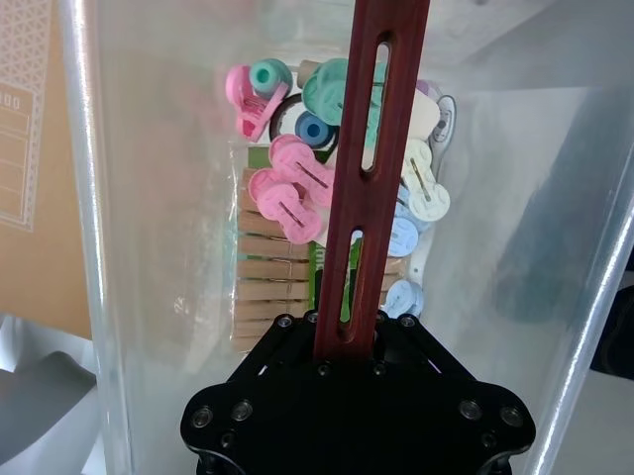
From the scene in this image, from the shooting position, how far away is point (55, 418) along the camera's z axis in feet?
1.678

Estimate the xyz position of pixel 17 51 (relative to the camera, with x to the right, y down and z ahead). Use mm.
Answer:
(-322, -202, 417)

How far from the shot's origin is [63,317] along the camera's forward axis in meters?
0.516

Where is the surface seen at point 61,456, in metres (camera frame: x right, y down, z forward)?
(-0.353, 0.305, 0.537)

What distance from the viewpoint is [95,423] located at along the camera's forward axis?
0.590m

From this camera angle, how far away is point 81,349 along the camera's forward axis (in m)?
0.684

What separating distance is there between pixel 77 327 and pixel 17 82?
0.308 m

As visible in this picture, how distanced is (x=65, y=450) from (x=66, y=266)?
27.0cm

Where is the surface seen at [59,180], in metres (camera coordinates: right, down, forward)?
(-0.304, -0.069, 0.460)

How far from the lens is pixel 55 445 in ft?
1.698

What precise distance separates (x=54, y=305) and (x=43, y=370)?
108mm

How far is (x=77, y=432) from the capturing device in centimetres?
55.3

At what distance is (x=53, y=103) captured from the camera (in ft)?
1.418

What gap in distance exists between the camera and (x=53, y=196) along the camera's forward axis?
0.466m

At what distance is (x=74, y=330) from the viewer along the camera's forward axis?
52.2 cm
